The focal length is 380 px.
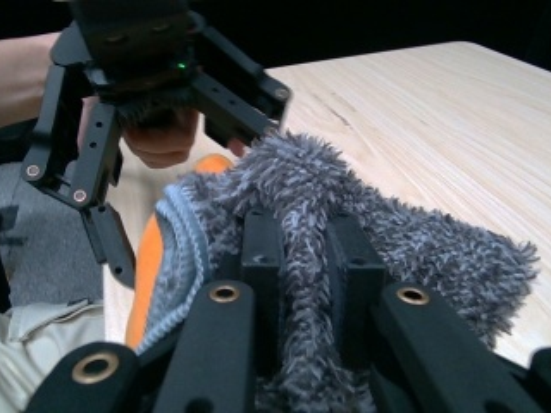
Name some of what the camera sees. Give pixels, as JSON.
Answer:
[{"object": "cloth", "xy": [377, 233]}]

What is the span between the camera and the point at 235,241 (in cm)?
9.2

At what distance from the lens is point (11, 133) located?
332 mm

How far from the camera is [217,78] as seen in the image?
19.9 centimetres

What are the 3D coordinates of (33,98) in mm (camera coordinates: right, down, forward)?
(-184, -82, 276)

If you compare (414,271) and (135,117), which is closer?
(414,271)

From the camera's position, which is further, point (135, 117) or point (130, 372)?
point (135, 117)

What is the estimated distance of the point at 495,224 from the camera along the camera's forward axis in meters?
0.29

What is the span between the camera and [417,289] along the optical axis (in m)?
0.07

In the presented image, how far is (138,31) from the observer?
159 millimetres

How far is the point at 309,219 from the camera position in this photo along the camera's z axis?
0.293 ft

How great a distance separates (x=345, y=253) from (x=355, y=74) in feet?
1.68

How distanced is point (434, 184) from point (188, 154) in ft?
0.71

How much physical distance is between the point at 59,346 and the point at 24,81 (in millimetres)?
215

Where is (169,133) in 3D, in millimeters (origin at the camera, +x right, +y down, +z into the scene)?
(-62, -43, 216)

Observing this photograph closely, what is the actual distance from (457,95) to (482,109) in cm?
4.4

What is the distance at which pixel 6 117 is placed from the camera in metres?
0.29

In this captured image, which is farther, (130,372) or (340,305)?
(340,305)
